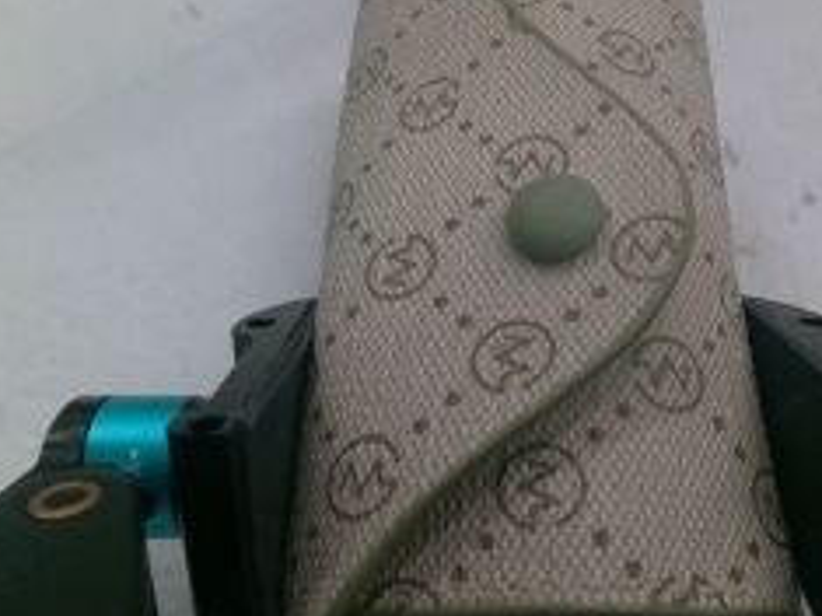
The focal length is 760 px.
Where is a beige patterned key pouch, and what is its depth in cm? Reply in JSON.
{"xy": [536, 488], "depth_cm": 7.7}
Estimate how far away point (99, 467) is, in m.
0.08
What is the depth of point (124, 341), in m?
0.13
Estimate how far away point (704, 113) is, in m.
0.10
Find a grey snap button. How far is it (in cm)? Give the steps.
Location: (557, 211)
Opposite edges: (508, 220), (603, 220)
Size in the image = 603 - 508 = 95 px
Physical size ≈ 1.1 cm
Distance from the camera = focal length · physical size / size in the image = 760 · 1.1 / 95 = 8.8 cm
